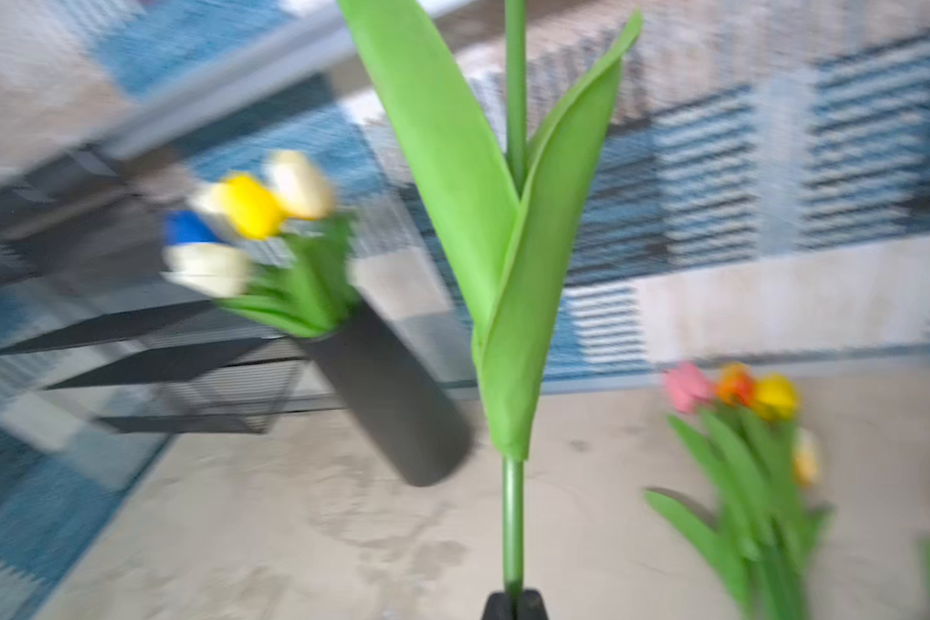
**Which one would leave more free room on a small plate if set down on it, the black vase or the yellow tulip at (254, 213)?**
The yellow tulip.

**Set down on a tray, which would leave more free space on it, the yellow tulip at (254, 213) or the black vase?**
The yellow tulip.

**Would a person facing the camera see the pink tulip at (688, 385) to the right of the yellow tulip at (254, 213)?**
No.

**If this image were rotated a full 360 degrees, on which side of the pink tulip at (688, 385) would the black vase be, right or left?**
Left.

**Would swinging the camera right bring the yellow tulip at (254, 213) closer to the middle of the image?**
No.

